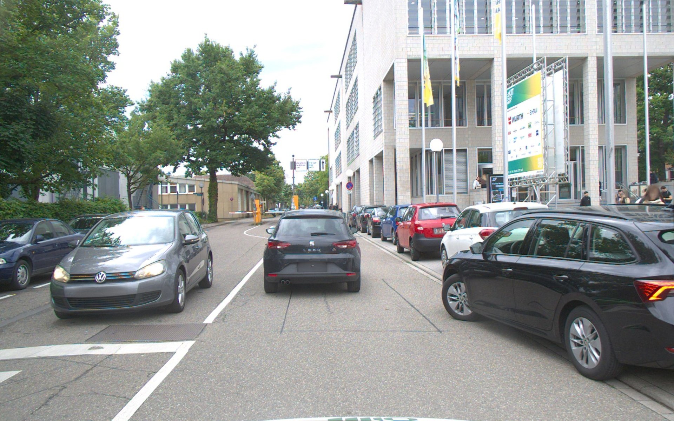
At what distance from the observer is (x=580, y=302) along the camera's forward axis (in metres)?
5.47

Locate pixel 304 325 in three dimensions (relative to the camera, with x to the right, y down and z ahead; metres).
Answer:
(-0.48, 1.43, 7.16)

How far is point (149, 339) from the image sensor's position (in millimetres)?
6521

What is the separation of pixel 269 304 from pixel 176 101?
5183cm

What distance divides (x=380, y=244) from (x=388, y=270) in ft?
29.0

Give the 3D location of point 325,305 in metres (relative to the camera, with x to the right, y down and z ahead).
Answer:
(-0.25, 1.42, 8.63)

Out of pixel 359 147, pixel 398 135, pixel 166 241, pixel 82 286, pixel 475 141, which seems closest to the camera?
pixel 82 286

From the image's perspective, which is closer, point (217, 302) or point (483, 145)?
point (217, 302)

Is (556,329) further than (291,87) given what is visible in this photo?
No

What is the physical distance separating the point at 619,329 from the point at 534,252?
1.46 metres

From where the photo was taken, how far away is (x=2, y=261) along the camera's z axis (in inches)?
447

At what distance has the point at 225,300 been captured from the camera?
29.4 feet

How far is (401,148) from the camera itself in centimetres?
3133

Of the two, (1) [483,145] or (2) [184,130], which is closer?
(1) [483,145]

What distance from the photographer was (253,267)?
13.9m

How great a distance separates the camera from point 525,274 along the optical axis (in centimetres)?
612

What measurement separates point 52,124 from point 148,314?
15266mm

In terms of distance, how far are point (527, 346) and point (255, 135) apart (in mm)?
55973

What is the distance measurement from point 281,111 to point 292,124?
380 cm

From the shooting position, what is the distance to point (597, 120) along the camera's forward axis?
38077 millimetres

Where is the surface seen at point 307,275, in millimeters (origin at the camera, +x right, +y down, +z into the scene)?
(-565, 1051, 9162)

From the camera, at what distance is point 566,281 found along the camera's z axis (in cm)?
549

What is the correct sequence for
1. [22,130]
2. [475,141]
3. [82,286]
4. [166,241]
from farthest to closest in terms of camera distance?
[475,141] > [22,130] > [166,241] > [82,286]
